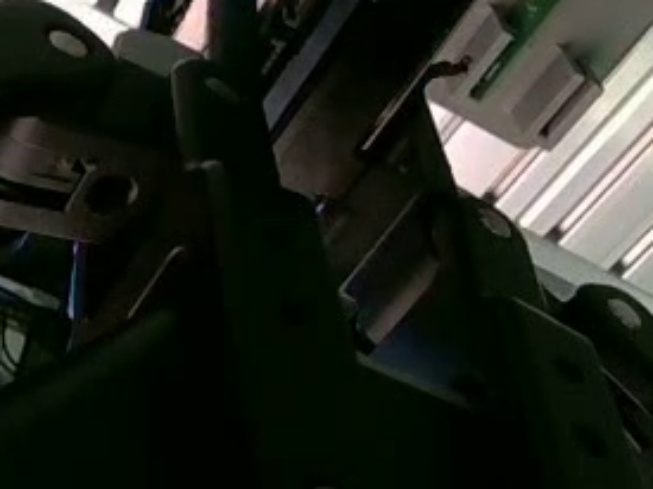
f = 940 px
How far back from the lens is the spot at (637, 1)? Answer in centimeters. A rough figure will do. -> 38
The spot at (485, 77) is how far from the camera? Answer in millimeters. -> 377
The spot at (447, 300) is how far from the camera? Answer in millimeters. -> 118
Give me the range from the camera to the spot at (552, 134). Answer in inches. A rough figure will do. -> 16
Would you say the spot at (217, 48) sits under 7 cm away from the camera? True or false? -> False.
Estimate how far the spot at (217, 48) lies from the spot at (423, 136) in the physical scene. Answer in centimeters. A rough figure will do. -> 3
